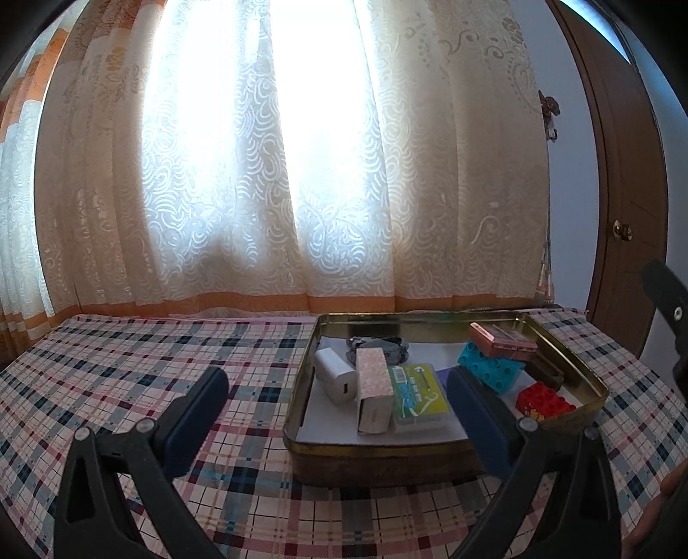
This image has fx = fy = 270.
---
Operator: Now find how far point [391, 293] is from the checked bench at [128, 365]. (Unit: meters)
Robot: 0.431
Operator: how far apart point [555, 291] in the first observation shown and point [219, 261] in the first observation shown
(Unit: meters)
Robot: 0.759
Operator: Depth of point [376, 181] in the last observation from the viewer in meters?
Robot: 0.353
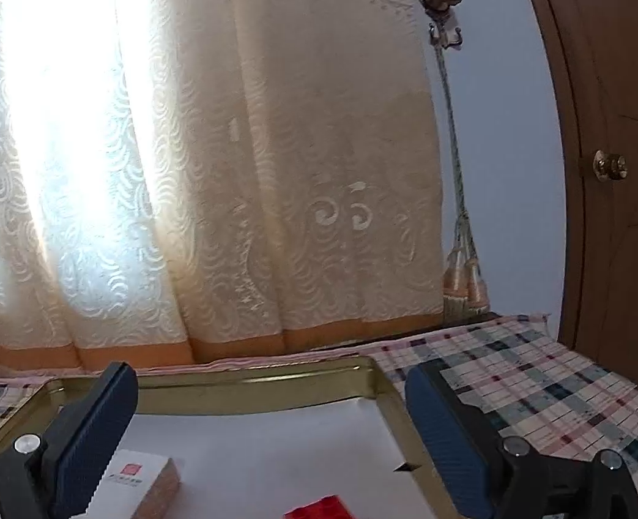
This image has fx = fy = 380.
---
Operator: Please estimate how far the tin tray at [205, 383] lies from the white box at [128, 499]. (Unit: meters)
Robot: 0.132
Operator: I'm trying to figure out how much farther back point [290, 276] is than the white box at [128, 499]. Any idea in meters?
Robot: 0.246
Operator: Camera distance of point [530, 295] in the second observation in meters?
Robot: 0.580
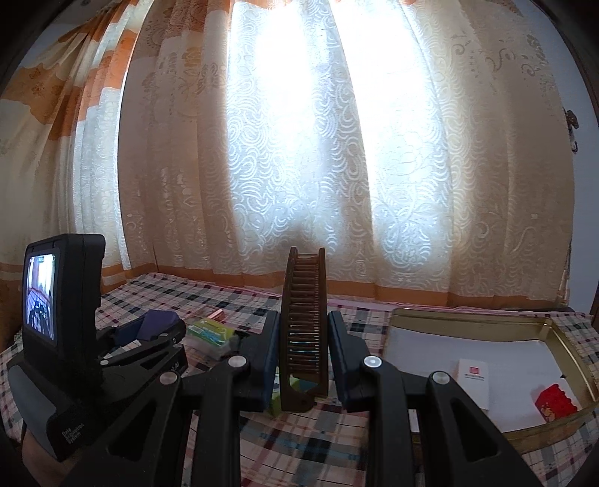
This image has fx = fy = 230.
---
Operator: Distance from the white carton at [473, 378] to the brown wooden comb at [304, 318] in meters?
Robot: 0.205
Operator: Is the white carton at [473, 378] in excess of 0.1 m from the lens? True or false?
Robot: True
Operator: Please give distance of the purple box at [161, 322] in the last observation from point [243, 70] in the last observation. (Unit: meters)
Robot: 0.467
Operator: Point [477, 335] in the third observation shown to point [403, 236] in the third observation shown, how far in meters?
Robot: 0.204
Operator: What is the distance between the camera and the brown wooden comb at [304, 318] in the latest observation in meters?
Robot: 0.117
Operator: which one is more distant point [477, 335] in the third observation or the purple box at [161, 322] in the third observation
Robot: point [477, 335] in the third observation
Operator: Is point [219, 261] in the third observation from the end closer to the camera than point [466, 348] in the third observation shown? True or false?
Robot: False
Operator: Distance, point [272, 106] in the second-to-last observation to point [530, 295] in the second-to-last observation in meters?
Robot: 0.519
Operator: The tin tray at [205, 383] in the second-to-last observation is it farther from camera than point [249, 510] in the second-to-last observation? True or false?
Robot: True
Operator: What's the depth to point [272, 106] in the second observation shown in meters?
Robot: 0.356
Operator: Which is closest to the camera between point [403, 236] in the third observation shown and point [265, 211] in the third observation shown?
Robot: point [403, 236] in the third observation shown
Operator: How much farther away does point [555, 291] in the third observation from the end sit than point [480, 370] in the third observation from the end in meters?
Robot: 0.261
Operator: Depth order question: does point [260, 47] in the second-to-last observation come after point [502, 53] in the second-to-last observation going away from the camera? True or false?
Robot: False
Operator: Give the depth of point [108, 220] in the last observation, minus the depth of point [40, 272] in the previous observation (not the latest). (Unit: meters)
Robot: 0.238
